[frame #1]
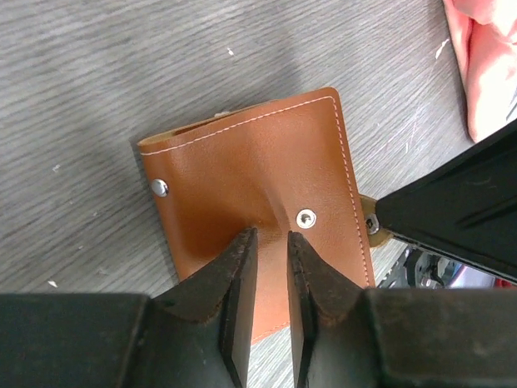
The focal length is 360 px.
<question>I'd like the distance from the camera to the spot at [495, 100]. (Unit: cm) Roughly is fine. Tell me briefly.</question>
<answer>Close to 33cm.</answer>
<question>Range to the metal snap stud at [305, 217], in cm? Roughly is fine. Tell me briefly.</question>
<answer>The depth is 15cm.</answer>
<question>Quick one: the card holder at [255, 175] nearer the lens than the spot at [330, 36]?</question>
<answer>Yes.</answer>
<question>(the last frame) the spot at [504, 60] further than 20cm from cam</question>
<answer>Yes.</answer>
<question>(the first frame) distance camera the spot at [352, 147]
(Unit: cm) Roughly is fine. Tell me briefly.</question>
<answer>About 22cm.</answer>
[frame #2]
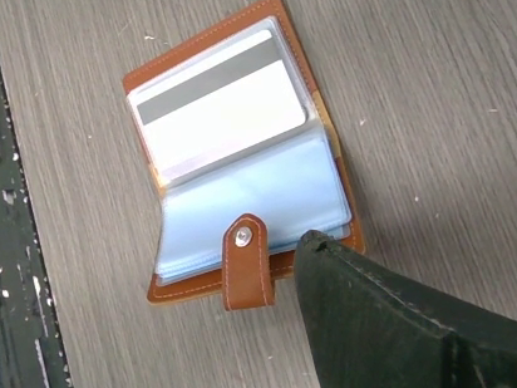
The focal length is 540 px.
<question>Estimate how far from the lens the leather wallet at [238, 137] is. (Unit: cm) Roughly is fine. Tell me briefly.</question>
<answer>Roughly 29cm.</answer>
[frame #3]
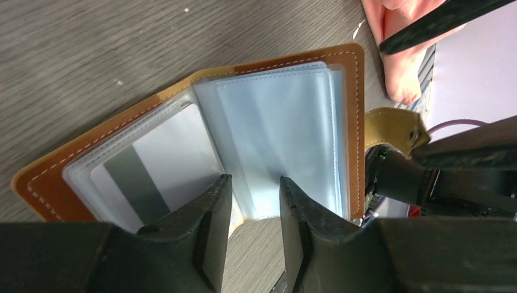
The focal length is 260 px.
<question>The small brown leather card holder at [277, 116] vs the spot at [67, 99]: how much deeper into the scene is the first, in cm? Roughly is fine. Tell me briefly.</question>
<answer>Depth difference is 3cm.</answer>
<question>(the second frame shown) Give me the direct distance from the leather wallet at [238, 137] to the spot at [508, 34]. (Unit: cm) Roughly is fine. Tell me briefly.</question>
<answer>roughly 13cm</answer>
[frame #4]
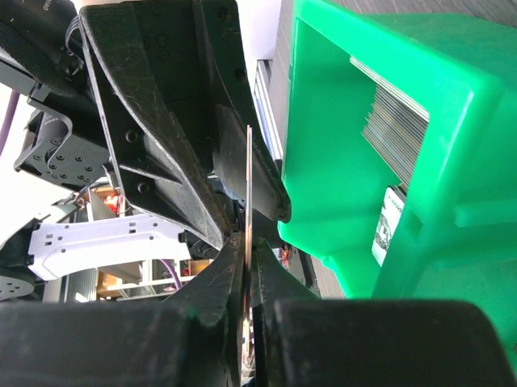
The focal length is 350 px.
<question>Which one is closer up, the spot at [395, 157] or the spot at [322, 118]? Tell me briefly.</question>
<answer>The spot at [395, 157] is closer to the camera.</answer>
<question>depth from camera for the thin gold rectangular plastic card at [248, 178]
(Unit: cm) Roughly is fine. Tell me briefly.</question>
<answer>It's about 15cm away.</answer>
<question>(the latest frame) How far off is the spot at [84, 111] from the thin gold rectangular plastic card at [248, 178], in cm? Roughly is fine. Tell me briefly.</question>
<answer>They're about 18cm apart.</answer>
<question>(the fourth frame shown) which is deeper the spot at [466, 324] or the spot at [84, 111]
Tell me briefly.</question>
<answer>The spot at [84, 111] is further away.</answer>
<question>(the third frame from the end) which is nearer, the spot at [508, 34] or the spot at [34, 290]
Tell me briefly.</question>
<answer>I'd say the spot at [508, 34].</answer>
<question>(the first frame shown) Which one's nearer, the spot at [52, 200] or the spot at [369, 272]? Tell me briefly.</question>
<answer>The spot at [52, 200] is nearer.</answer>
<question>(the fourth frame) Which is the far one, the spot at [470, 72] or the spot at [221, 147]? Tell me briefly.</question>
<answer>Farther: the spot at [221, 147]</answer>
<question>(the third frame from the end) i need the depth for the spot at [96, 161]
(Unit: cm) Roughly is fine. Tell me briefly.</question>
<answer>It's roughly 33cm from the lens.</answer>
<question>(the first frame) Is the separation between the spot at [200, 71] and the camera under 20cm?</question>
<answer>Yes.</answer>
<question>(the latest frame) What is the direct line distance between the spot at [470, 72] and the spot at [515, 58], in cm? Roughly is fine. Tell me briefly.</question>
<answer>roughly 5cm</answer>
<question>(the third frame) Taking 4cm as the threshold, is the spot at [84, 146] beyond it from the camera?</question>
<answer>Yes.</answer>
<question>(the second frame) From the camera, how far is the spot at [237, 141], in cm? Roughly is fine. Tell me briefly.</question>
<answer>Looks like 29cm.</answer>
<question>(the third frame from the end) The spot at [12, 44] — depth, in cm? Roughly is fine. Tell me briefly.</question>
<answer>Estimated at 35cm.</answer>
